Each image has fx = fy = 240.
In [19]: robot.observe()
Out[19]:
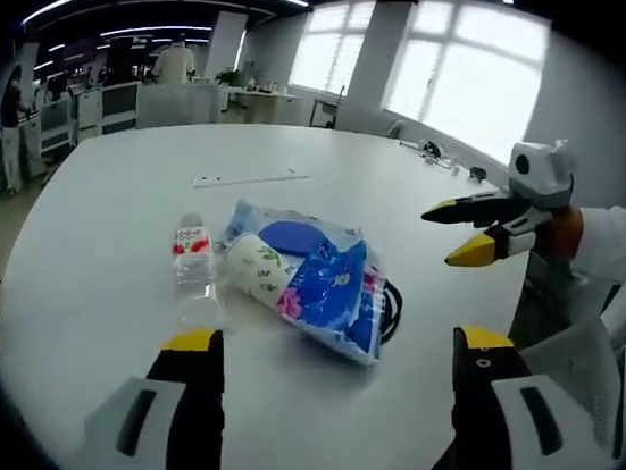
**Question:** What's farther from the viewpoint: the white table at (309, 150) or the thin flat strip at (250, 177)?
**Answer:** The white table.

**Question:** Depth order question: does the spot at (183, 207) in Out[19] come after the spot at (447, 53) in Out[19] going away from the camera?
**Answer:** Nope.

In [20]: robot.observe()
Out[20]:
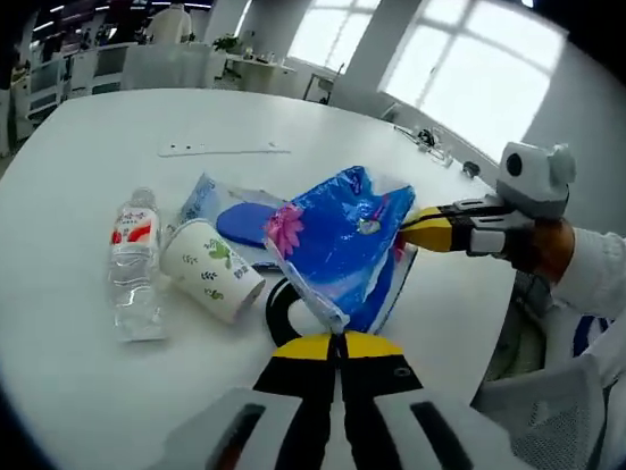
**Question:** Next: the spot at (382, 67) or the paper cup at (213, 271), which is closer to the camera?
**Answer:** The paper cup at (213, 271).

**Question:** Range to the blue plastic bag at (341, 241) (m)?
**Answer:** Roughly 0.152 m.

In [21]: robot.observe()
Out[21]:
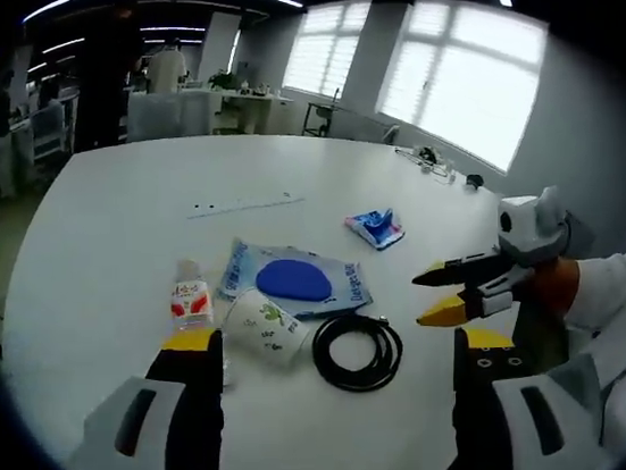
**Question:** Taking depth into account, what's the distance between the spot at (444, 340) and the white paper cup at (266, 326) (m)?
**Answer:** Roughly 0.277 m.

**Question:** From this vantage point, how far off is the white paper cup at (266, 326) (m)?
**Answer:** Roughly 0.226 m.

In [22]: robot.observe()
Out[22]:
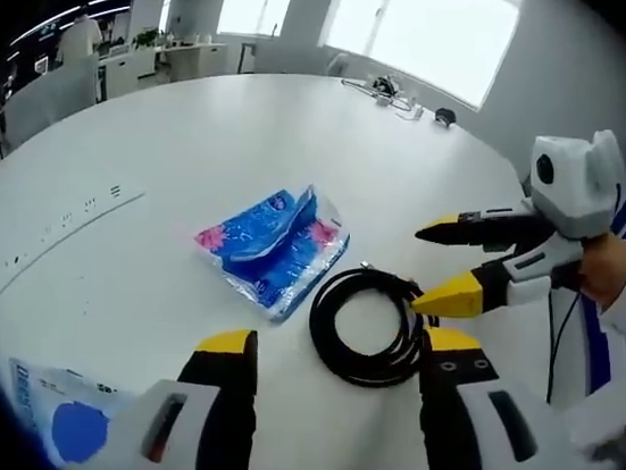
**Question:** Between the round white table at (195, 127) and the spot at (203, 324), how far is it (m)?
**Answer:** Roughly 0.368 m.

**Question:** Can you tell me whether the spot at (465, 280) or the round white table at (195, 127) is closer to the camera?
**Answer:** The spot at (465, 280).

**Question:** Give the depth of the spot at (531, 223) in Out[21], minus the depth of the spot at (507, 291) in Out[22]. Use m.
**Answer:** 0.049 m.

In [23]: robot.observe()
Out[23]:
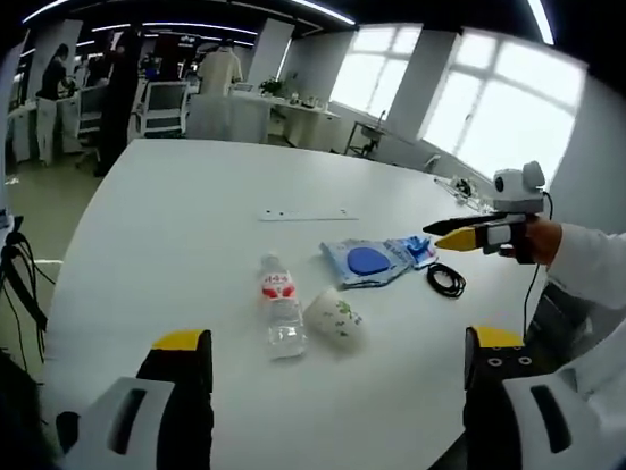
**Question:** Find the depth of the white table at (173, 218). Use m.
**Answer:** Roughly 0.455 m.

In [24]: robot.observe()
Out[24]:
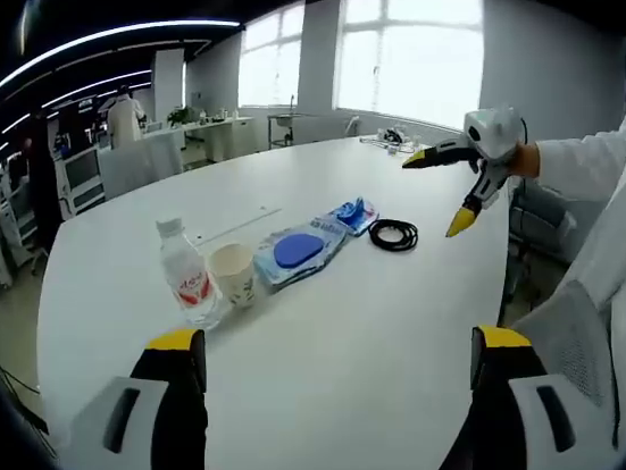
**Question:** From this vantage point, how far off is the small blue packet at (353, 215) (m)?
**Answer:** Roughly 0.573 m.

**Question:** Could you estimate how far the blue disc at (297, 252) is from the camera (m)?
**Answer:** Roughly 0.458 m.

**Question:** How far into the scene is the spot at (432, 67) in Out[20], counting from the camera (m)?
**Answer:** Roughly 1.881 m.

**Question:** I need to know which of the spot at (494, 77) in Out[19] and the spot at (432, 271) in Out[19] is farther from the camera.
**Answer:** The spot at (494, 77) in Out[19].

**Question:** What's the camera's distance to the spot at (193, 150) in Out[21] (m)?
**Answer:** Roughly 0.722 m.

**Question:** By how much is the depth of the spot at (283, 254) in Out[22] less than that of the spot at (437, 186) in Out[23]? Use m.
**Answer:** 1.188 m.

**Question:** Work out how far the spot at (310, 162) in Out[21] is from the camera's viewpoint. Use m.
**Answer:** Roughly 0.840 m.

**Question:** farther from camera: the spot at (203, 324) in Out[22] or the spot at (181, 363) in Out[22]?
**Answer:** The spot at (203, 324) in Out[22].

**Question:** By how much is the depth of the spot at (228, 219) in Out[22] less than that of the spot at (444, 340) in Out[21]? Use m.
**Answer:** 0.071 m.

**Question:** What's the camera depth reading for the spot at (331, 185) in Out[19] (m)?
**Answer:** Roughly 0.589 m.

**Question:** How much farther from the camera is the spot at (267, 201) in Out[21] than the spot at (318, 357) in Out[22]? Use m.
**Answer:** 0.374 m.

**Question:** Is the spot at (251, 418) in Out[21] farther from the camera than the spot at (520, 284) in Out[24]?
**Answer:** Nope.

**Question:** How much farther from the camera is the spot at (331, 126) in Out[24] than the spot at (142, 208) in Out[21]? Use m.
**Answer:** 1.331 m.

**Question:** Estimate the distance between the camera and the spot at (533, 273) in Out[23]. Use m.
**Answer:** Roughly 0.763 m.

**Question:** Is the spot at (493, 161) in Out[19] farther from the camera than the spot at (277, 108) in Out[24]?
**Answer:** Nope.

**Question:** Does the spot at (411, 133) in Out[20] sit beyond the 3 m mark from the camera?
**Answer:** Nope.

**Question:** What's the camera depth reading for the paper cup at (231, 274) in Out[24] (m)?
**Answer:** Roughly 0.309 m.

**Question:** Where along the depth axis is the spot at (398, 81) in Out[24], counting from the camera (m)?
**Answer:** Roughly 2.072 m.

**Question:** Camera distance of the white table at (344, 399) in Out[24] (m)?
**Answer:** Roughly 0.232 m.

